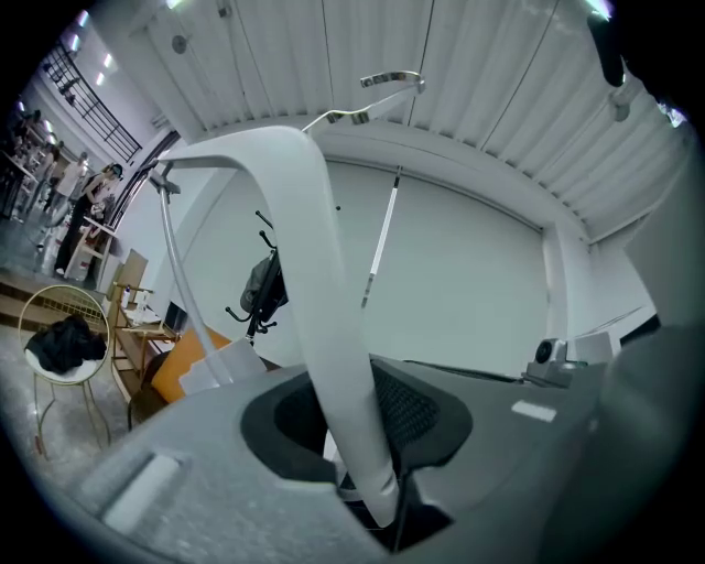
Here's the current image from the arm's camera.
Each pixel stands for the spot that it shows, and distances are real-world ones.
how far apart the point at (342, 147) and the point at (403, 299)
about 153.6 centimeters
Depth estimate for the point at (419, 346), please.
about 103.0 centimeters
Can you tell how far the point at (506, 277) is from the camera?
about 116.9 centimeters
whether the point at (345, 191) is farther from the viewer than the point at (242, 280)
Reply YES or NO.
YES
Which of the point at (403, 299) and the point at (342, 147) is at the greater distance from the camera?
the point at (342, 147)
